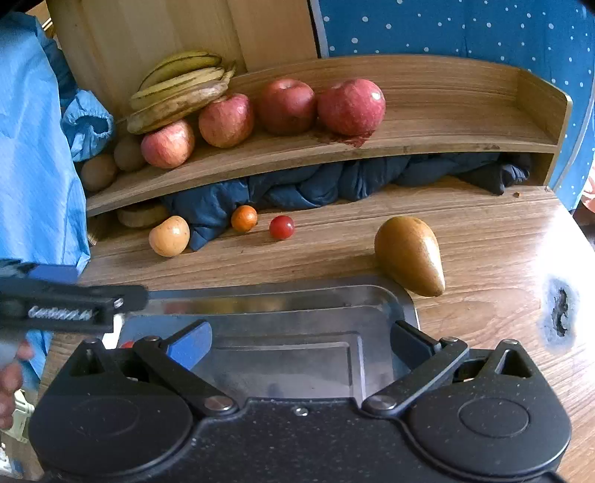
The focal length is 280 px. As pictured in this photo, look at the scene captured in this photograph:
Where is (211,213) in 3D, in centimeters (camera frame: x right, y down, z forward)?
(-9.8, -4.7, 29.1)

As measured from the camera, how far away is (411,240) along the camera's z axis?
196mm

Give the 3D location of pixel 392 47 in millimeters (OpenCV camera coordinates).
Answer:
(110, -250, 250)

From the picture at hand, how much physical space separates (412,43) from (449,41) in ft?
0.177

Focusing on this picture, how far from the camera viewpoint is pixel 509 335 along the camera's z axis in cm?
17.3

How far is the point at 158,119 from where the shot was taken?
0.770 feet

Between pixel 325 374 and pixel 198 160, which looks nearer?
pixel 325 374

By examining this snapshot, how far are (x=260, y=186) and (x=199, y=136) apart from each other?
0.111m

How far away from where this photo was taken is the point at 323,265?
255 millimetres

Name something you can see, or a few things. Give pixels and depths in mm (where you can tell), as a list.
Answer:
- small orange fruit (244,219): 284 mm
- brown pear (409,256): 195 mm
- wooden shelf (427,141): 241 mm
- yellow-orange fruit (169,236): 269 mm
- steel tray (282,304): 228 mm
- light blue sheet (33,167)

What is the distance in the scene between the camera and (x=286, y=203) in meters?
0.301

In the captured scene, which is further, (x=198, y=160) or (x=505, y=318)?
(x=198, y=160)

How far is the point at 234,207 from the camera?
11.50 inches

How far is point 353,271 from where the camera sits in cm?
24.5

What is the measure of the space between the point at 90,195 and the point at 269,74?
0.299 meters

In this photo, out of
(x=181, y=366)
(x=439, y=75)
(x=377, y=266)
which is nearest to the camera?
(x=181, y=366)

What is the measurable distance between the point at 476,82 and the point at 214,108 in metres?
0.331

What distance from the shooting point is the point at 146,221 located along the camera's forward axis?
327 mm
